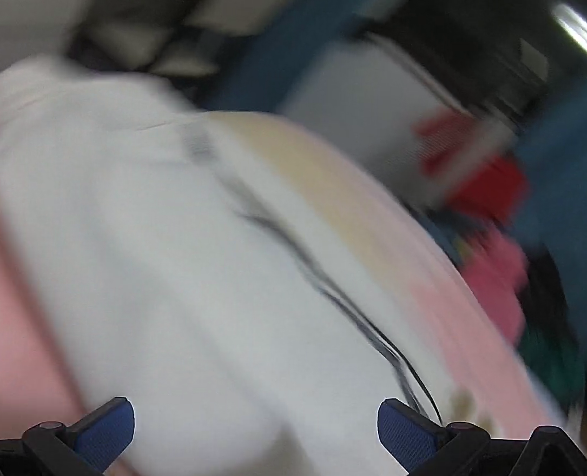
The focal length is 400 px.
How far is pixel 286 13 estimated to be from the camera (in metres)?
1.601

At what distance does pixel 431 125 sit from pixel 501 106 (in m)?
0.374

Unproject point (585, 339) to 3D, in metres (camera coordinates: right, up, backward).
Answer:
(1.476, -0.429, -1.601)

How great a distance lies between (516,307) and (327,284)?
4.123 ft

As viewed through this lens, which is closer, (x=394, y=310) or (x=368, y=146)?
(x=394, y=310)

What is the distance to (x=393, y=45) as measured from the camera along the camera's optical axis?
1.620 metres

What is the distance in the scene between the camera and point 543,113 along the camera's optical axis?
1.366 m

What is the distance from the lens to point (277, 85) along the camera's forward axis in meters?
1.724

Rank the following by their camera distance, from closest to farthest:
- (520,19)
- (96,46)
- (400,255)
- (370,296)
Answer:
1. (370,296)
2. (400,255)
3. (96,46)
4. (520,19)

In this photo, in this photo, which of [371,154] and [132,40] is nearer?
[132,40]

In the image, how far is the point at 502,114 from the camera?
1.026 metres

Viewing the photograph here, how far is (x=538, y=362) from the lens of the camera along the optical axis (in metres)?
1.159

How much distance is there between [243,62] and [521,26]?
129.1 centimetres

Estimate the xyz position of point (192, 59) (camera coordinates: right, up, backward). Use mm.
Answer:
(-360, 682, -1390)

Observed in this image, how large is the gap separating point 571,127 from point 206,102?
1.611 m

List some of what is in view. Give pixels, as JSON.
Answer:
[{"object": "dark drawstring", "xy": [308, 265]}]

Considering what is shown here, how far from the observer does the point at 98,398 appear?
161mm

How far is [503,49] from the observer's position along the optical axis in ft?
4.951
